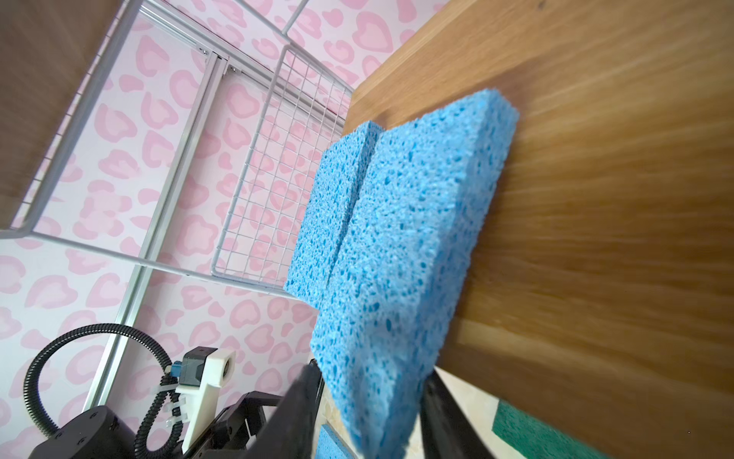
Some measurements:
To land the fingertips on the green sponge near 539,442, translate the gripper seventeen centimetres right, nineteen centimetres down and seven centimetres forward.
Measured left/right from the fingertips, the blue sponge near 340,174 sits two centimetres left.
In the wrist camera frame, the gripper points at the blue sponge near 340,174 by going up.
